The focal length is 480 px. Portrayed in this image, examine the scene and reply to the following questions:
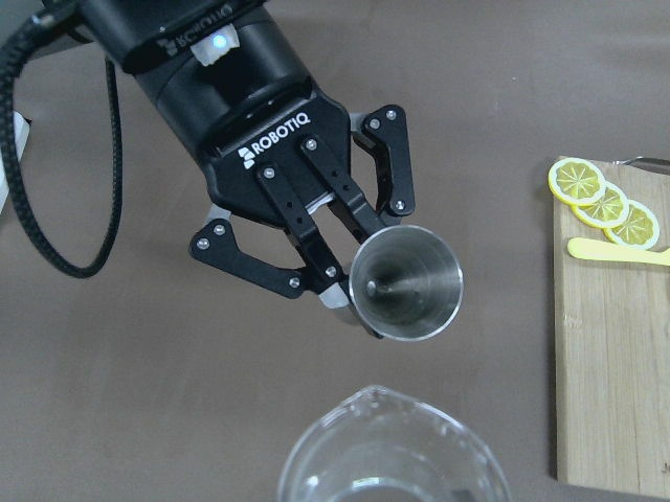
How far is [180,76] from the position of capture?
0.222m

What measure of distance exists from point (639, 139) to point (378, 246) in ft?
1.622

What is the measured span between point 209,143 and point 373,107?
36.8cm

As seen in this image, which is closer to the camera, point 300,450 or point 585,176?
point 300,450

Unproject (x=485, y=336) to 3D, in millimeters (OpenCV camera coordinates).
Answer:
(146, 85, 474)

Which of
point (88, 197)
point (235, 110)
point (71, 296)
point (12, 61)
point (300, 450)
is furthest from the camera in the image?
point (88, 197)

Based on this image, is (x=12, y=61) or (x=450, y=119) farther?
(x=450, y=119)

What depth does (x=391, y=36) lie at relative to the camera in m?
0.604

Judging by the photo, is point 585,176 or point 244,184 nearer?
point 244,184

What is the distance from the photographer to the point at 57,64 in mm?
572

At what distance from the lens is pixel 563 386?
44.6 centimetres

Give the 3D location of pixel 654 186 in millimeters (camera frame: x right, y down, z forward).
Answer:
(342, -68, 518)

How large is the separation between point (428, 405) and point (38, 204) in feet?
1.464

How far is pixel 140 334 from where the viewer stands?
464 mm

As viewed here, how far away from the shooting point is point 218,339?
465 mm

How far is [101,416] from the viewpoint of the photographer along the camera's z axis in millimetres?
436

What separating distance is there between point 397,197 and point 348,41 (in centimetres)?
41.4

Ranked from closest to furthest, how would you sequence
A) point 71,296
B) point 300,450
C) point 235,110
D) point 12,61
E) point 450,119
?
point 12,61 → point 235,110 → point 300,450 → point 71,296 → point 450,119

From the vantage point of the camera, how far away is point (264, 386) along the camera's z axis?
45.1cm

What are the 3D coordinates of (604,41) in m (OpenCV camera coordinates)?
(0.340, -0.264, 0.611)

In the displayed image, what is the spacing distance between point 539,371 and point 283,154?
1.159 ft

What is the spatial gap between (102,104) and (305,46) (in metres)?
0.248

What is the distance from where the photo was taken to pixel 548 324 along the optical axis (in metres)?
0.480
